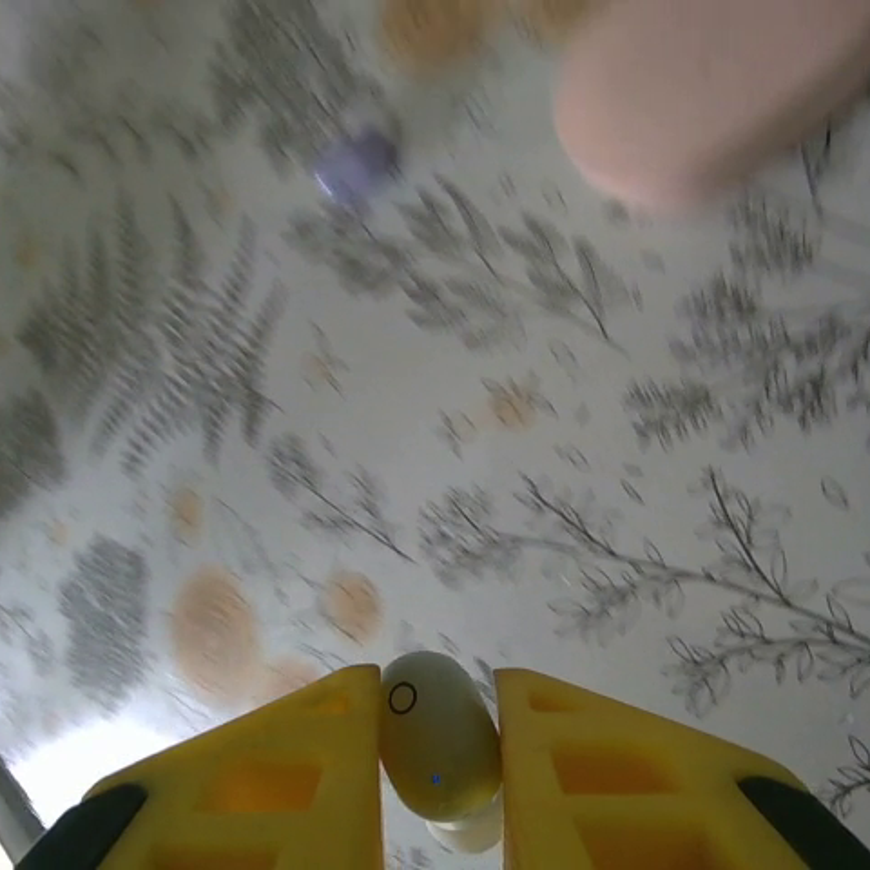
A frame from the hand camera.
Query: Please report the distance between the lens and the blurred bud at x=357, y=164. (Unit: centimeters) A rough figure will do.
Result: About 18 centimeters from the camera.
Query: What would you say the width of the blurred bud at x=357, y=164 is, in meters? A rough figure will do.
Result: My estimate is 0.02 meters.
